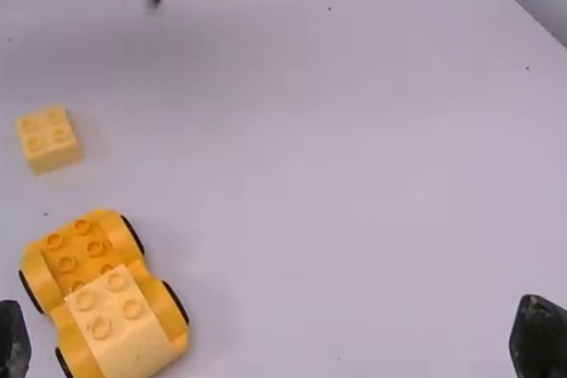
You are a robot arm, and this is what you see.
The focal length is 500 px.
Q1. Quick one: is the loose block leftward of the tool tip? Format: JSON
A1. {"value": true}

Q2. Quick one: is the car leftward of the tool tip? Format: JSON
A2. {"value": true}

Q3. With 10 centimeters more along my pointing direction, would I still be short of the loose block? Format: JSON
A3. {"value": true}

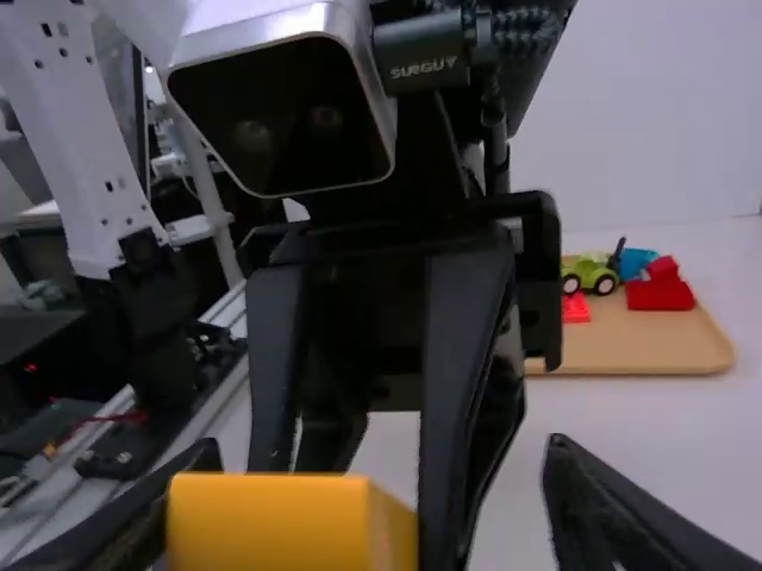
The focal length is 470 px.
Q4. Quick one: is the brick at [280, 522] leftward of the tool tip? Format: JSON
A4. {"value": true}

